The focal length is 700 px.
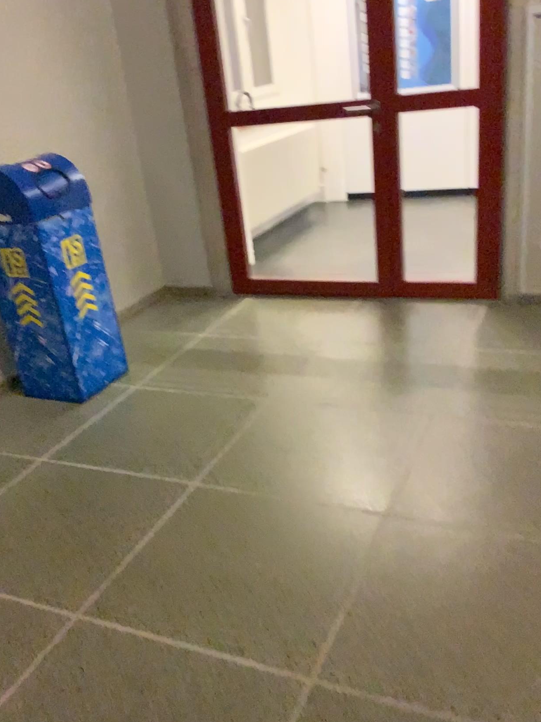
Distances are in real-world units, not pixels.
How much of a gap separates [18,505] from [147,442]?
0.56 m

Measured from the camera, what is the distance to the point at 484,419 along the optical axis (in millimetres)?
2766

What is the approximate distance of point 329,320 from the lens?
404 centimetres

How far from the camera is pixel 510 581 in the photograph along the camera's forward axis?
1.93 meters

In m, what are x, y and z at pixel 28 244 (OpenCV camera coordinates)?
(-1.05, -0.50, 3.05)

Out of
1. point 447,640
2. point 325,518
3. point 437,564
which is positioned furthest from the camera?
point 325,518

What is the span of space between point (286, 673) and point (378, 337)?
2.26 meters

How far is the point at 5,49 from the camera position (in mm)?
3397

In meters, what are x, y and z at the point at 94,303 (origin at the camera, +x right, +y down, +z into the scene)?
(-0.84, -0.27, 3.35)

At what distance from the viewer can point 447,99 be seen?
3637mm

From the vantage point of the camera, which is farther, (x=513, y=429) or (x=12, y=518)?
(x=513, y=429)

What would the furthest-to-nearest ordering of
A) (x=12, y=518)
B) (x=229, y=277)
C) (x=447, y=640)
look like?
(x=229, y=277) → (x=12, y=518) → (x=447, y=640)

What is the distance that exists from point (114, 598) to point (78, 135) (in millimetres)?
2745

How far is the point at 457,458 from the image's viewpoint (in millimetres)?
2507

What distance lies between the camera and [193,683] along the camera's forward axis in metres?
1.72

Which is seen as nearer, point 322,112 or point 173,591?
point 173,591

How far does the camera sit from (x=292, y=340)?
3794 mm

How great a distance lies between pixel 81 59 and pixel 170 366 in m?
1.79

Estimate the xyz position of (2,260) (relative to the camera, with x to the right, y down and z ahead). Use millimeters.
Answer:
(-1198, -446, 3141)

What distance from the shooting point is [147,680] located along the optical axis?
5.75ft

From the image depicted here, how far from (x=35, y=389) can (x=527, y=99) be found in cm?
272

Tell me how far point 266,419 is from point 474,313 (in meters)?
1.49
